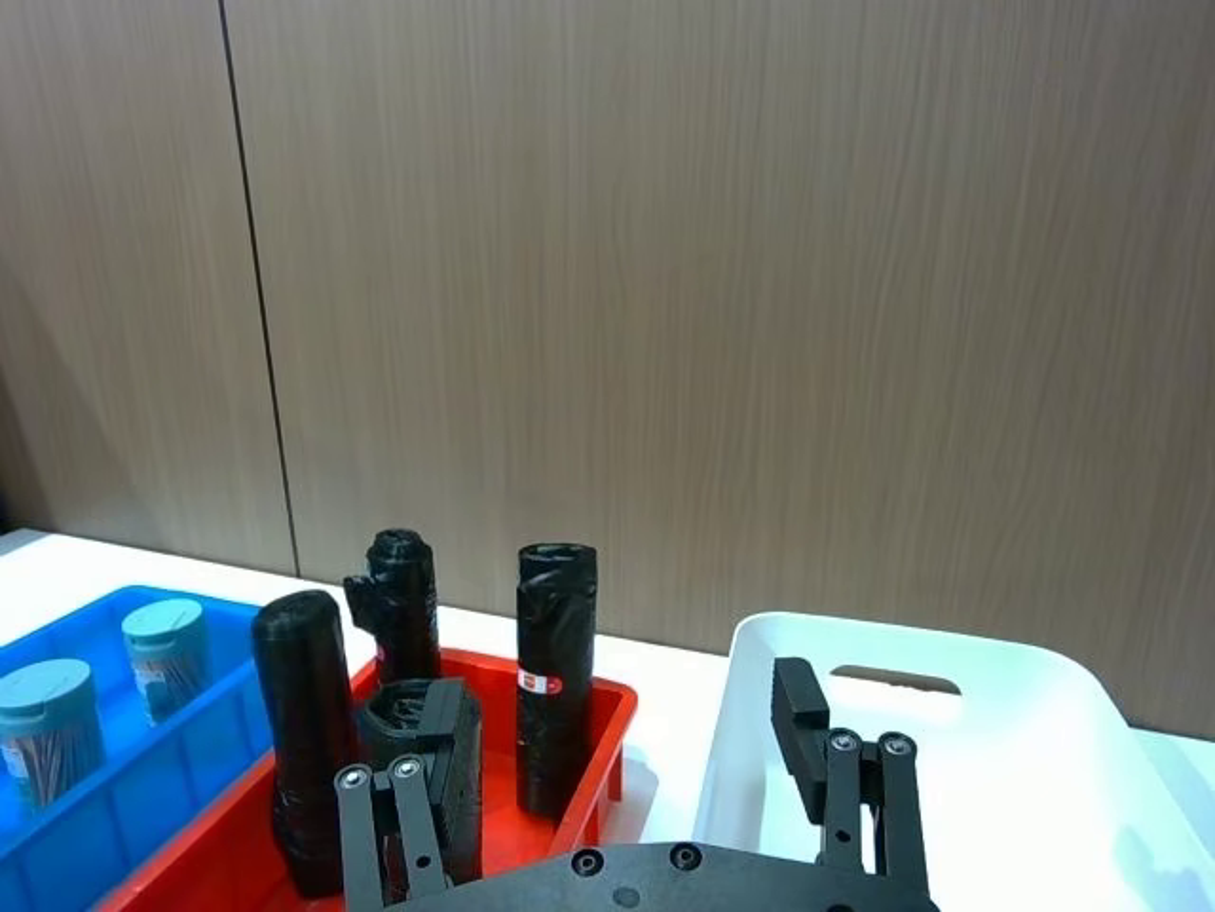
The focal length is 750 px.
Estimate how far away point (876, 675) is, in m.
0.59
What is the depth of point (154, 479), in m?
0.77
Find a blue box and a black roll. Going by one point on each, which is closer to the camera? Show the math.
Blue box: pixel (69, 854), depth ≈ 37.0 cm
Black roll: pixel (559, 574), depth ≈ 41.3 cm
Compare the depths: 37.0 < 41.3
Answer: blue box
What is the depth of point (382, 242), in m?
0.61
